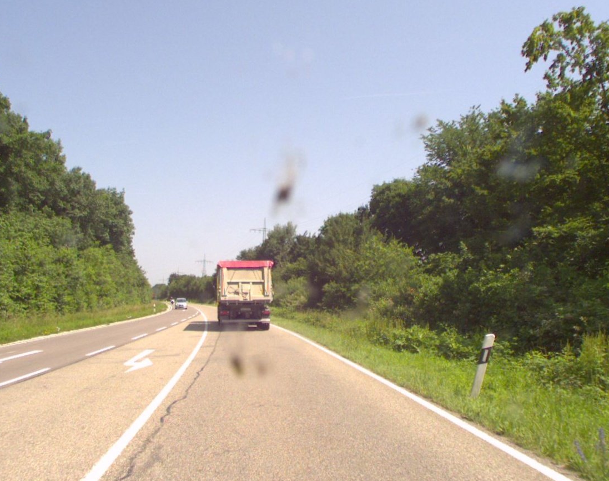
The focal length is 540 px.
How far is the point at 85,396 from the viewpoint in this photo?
7956mm

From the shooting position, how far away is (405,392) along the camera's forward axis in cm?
873

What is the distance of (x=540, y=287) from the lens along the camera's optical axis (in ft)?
48.8

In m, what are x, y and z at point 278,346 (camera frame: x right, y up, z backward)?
(-0.93, -3.44, -17.42)

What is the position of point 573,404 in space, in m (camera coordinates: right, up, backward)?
(3.60, -2.22, -7.54)

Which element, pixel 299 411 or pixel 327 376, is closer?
pixel 299 411

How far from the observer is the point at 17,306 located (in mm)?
28787

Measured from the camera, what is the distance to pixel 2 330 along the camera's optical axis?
21.2m

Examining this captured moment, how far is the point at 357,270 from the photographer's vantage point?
3781 cm

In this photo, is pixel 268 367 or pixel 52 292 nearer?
pixel 268 367

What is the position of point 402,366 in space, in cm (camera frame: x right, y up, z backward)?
(197, -261, -1123)

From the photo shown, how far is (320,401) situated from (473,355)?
21.9 feet

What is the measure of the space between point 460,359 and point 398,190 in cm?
4799

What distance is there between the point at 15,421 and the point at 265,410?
3252 mm

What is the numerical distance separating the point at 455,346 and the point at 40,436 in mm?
12212

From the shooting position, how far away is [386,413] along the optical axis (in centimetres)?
708

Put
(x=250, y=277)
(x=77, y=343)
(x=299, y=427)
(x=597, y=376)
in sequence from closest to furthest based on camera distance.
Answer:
(x=299, y=427), (x=597, y=376), (x=77, y=343), (x=250, y=277)

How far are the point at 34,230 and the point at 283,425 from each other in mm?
35745

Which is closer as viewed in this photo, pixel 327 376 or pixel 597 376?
pixel 597 376

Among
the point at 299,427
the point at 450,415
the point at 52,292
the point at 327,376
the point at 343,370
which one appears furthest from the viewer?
the point at 52,292

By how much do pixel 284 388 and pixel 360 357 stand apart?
4844mm

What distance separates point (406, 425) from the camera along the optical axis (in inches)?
251

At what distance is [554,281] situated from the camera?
58.9 ft
